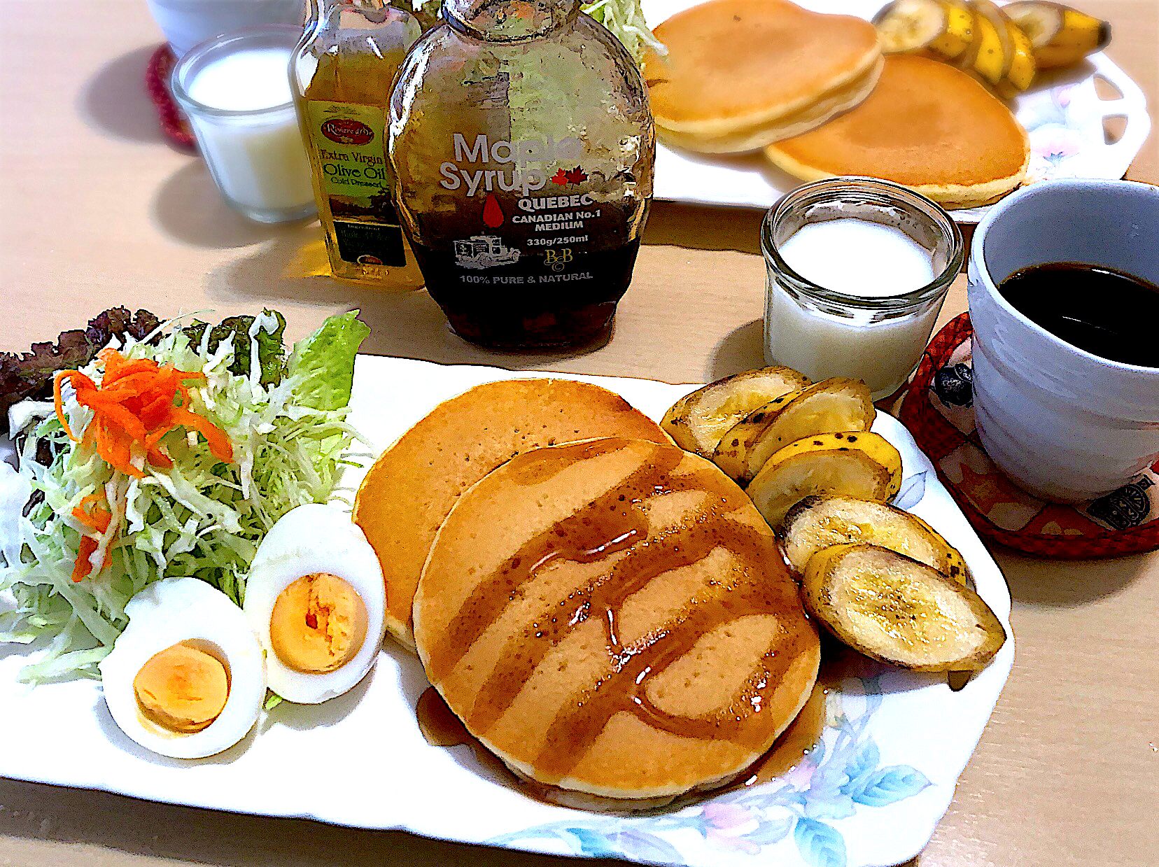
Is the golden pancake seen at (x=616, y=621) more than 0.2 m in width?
No.
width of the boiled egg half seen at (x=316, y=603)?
0.04 m.
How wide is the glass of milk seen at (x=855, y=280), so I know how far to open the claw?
0.06 m.
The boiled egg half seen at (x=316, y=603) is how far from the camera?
0.38 m.
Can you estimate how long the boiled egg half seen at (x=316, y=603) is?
0.06 m.
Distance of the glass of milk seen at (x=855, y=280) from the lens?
0.45 m.
